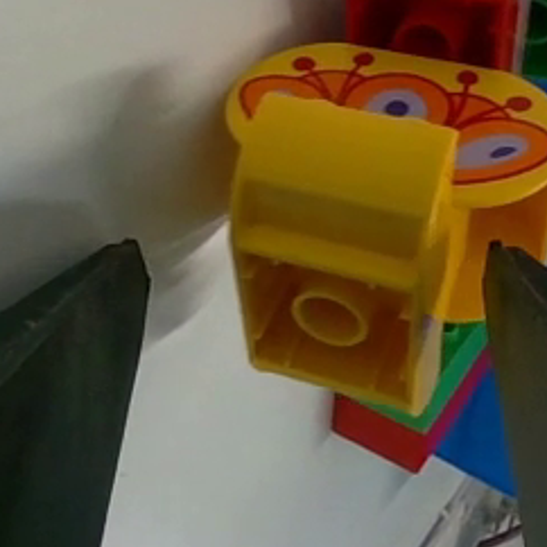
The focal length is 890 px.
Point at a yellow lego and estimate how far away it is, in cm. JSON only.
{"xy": [374, 202], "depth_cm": 13.1}
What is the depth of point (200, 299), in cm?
18.5
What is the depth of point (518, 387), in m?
0.119
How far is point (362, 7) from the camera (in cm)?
17.7
